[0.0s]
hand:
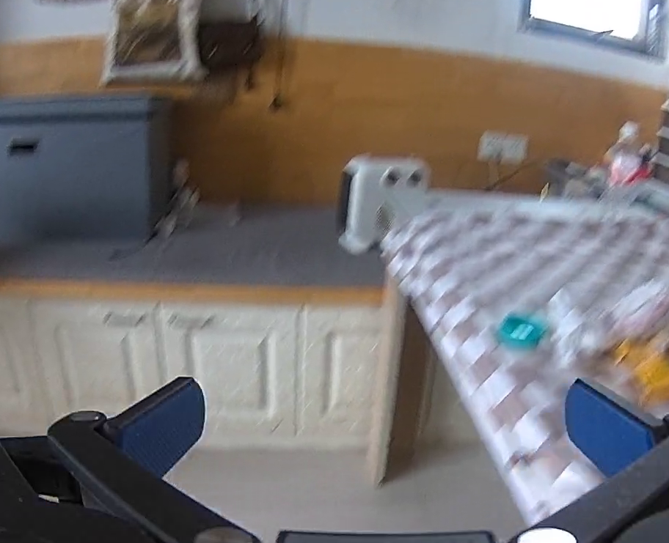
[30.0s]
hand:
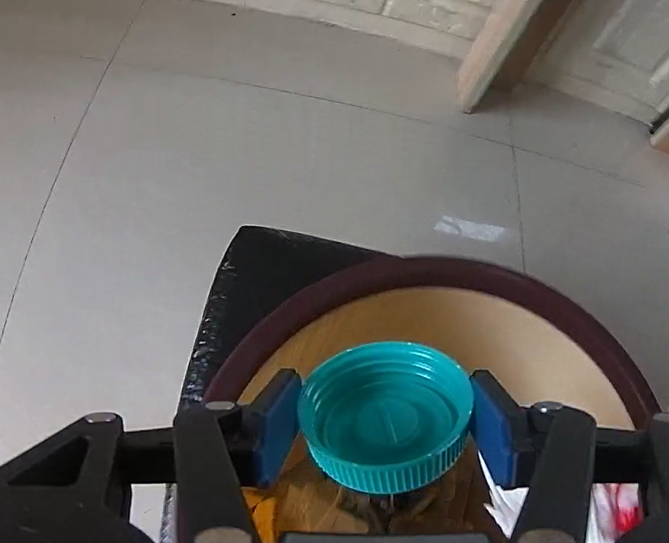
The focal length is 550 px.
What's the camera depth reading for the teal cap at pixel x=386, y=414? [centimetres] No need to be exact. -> That's 14 cm.
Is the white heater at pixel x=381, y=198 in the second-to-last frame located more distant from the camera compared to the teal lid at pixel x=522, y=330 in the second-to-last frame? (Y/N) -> Y
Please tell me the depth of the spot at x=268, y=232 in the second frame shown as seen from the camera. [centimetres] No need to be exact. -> 54 cm from the camera.
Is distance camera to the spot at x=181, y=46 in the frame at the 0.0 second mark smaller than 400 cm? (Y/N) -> Y
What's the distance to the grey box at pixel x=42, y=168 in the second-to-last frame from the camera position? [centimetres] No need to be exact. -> The depth is 125 cm.
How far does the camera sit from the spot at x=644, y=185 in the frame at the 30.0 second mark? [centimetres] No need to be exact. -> 104 cm, roughly.
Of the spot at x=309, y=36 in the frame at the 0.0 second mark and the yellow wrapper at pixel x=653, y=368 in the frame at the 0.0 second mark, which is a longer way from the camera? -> It would be the spot at x=309, y=36 in the frame at the 0.0 second mark.
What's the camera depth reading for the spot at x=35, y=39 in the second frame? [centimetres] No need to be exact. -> That's 87 cm.
